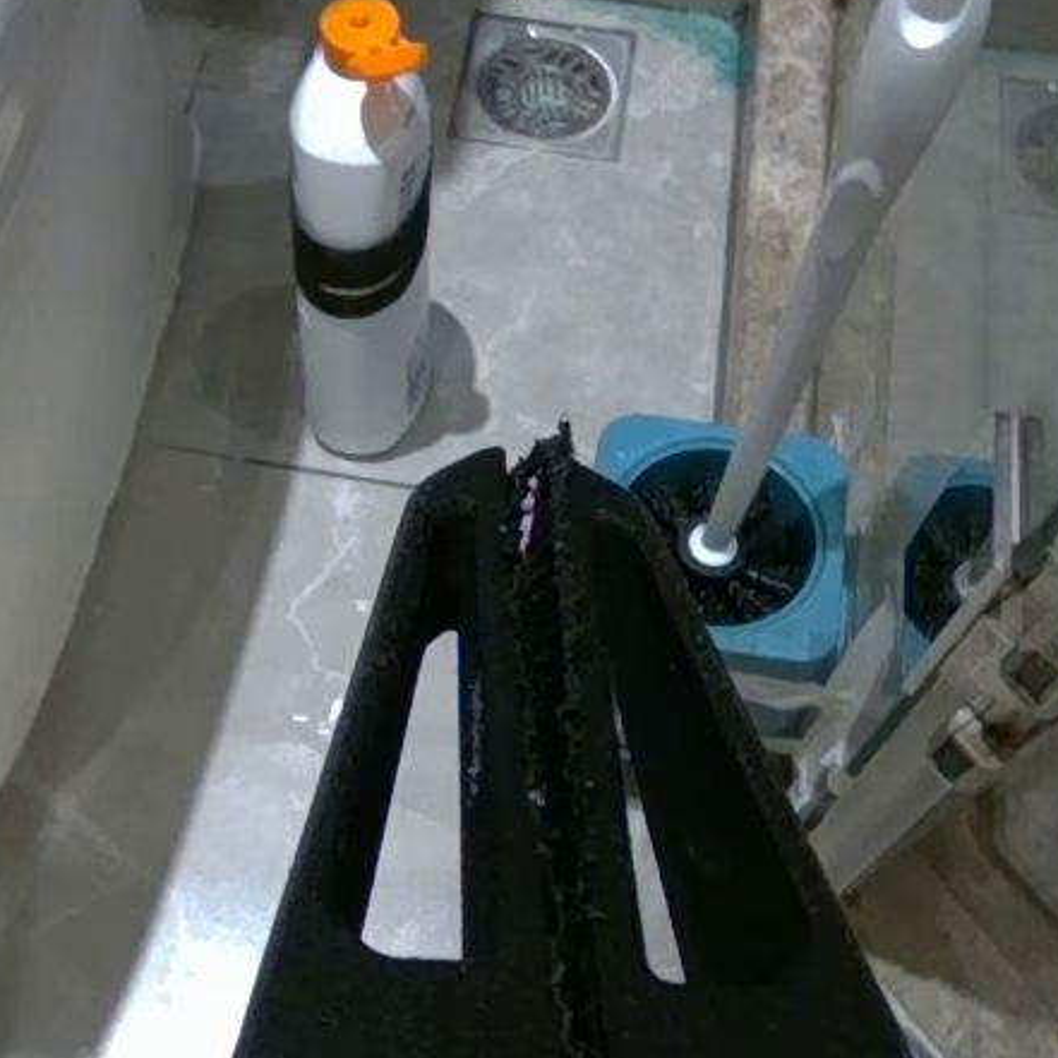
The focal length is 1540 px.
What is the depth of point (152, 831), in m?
0.722
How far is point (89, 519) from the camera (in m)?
0.771
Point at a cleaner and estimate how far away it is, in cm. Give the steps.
Position in the image: (361, 243)
Endpoints: (291, 225), (430, 225)
Size in pixels = 430 - 291 = 139 px
True size ≈ 5.9 cm
Distance = focal length × true size / size in pixels = 1540 × 5.9 / 139 = 65.4 cm
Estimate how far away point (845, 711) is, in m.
0.563
